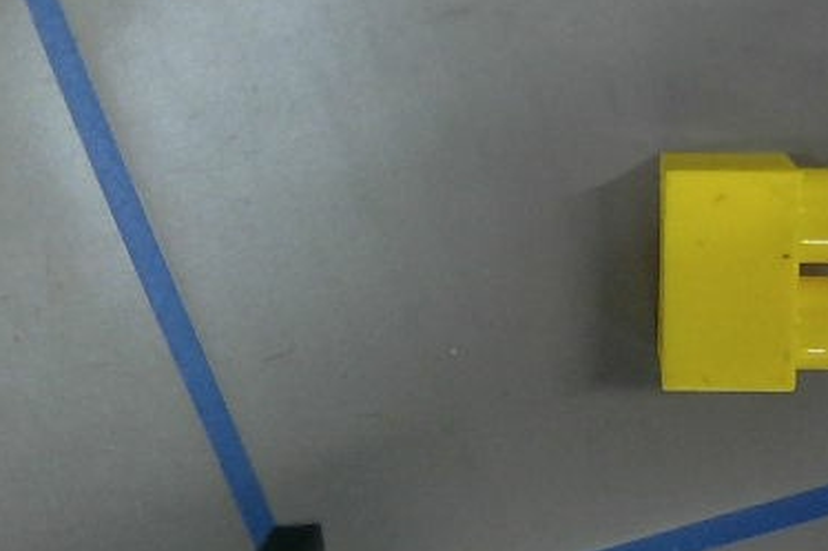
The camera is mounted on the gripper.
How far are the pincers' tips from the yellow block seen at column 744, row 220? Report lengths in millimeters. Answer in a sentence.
The straight-line distance between the gripper tips and the yellow block seen at column 744, row 220 is 129 mm.

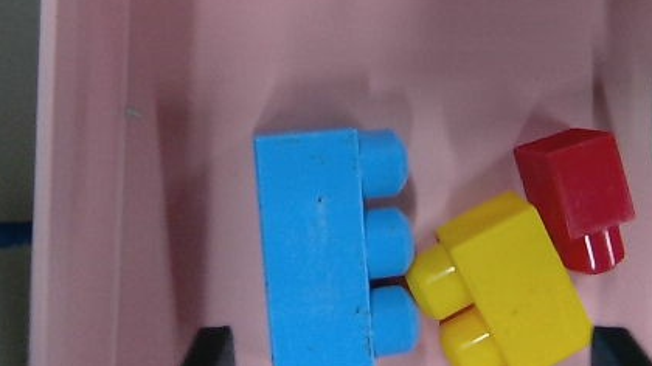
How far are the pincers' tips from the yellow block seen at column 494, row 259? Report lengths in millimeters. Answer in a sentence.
The straight-line distance between the gripper tips and the yellow block seen at column 494, row 259 is 144 mm.

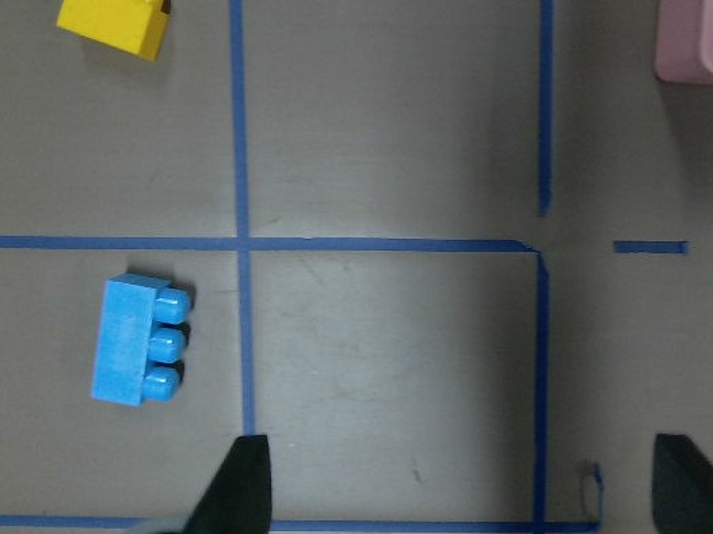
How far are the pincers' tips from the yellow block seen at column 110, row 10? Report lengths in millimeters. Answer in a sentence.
The straight-line distance between the gripper tips and the yellow block seen at column 110, row 10 is 428 mm.

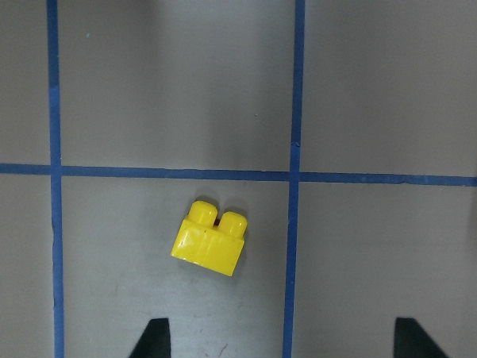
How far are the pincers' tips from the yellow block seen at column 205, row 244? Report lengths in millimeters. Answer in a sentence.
The straight-line distance between the gripper tips and the yellow block seen at column 205, row 244 is 202 mm.

